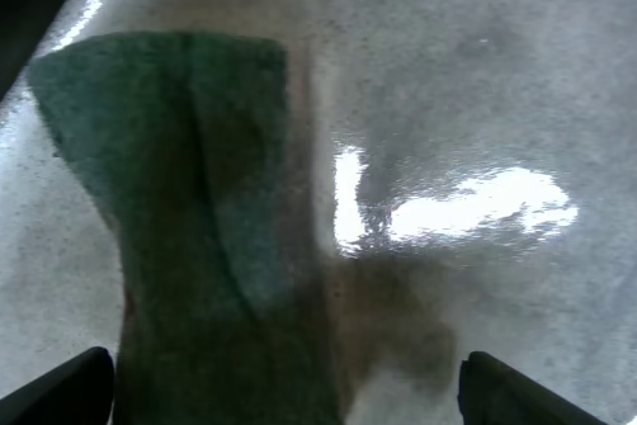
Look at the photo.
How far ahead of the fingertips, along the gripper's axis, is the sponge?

Estimated 1.2 centimetres.

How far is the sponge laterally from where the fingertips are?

Approximately 2.3 centimetres to the left.

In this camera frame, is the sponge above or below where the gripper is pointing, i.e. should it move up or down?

The answer is up.

